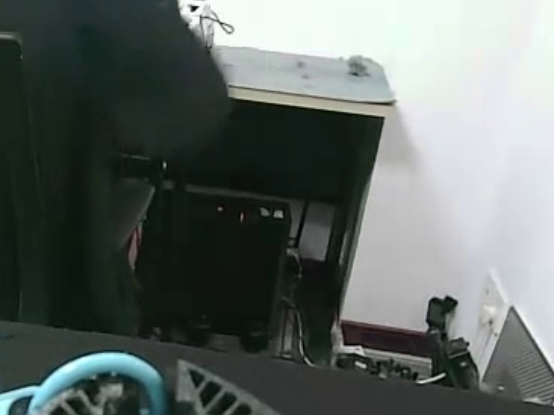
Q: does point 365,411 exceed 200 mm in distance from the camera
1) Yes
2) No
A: 1)
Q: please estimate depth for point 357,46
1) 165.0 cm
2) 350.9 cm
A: 1)
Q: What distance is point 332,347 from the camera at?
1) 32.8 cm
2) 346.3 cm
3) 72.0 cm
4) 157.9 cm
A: 4)
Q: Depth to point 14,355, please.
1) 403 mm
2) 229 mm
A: 1)
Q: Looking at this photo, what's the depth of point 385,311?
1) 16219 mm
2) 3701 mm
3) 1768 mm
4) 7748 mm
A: 3)
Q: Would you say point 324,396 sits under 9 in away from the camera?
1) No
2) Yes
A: 1)
